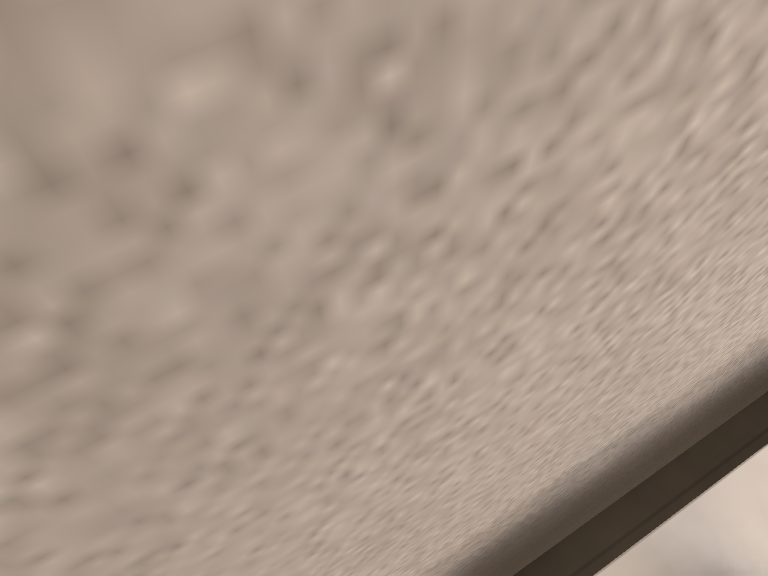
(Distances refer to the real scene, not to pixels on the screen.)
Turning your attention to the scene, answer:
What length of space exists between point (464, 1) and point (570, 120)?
53 millimetres

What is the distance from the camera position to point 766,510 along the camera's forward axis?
0.572 metres

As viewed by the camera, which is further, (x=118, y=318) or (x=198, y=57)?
(x=118, y=318)

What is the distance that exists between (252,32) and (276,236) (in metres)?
0.042

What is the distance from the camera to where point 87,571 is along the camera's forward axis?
0.579 ft

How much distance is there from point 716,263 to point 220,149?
11.60 inches

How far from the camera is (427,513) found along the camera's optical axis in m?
0.368

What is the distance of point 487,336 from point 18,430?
145 mm

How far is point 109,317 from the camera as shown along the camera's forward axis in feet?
0.356

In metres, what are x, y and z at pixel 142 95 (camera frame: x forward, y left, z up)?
(0.082, 0.033, 0.026)

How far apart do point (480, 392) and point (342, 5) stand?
193mm

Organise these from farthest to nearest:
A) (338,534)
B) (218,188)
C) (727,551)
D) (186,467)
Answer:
1. (727,551)
2. (338,534)
3. (186,467)
4. (218,188)

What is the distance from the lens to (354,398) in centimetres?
19.1

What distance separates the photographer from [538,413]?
0.338 meters

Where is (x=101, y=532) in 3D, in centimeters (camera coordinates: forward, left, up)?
(16.4, 7.7, -6.7)

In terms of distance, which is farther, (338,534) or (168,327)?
(338,534)

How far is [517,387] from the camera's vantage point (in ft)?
0.916

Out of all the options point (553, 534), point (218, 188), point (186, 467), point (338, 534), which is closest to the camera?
point (218, 188)

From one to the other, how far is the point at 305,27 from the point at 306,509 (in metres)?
0.200

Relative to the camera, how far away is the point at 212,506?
0.627 feet

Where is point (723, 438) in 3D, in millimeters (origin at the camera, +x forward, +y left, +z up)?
(1390, -783, -347)

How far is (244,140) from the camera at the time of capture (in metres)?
0.097
